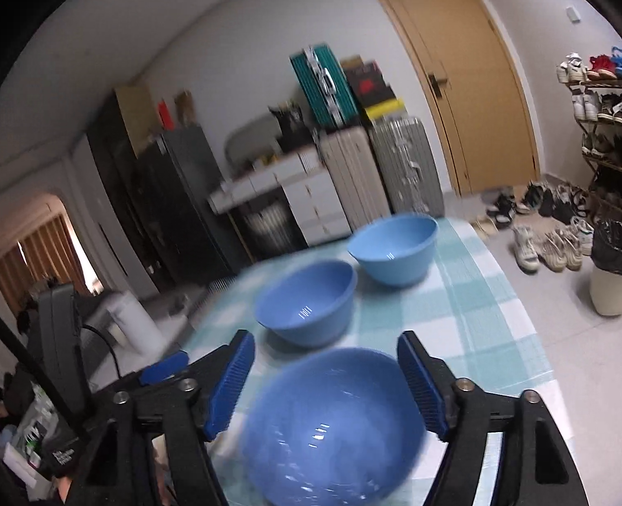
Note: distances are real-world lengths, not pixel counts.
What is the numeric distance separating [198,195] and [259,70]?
47.60 inches

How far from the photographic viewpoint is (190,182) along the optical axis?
1.865 meters

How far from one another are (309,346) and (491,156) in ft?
7.096

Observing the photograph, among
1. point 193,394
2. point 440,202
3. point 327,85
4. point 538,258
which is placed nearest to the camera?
point 193,394

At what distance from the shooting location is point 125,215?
2232mm

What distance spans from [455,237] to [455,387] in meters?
0.515

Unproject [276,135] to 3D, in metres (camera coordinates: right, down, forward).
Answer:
(-0.292, -0.981, 1.916)

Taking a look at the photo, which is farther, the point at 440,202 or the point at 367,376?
the point at 440,202

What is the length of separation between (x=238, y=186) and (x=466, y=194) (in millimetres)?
1854

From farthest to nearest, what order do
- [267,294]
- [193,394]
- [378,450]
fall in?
[267,294]
[378,450]
[193,394]

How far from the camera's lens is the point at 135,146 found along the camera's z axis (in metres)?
1.836

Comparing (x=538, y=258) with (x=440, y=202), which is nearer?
(x=538, y=258)

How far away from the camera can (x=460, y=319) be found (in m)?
0.302

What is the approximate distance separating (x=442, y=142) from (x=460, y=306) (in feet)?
6.119

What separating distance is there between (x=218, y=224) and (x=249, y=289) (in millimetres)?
1564

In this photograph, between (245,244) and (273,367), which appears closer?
(273,367)

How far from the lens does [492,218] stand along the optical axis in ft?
4.175

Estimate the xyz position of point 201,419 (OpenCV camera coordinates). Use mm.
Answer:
(-35, 50, 60)

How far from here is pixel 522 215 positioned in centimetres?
118.6

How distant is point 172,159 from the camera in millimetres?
1717

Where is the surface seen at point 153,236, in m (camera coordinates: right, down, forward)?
(-1.654, -0.200, 2.249)

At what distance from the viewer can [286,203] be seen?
1.913m

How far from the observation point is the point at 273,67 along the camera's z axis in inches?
66.62
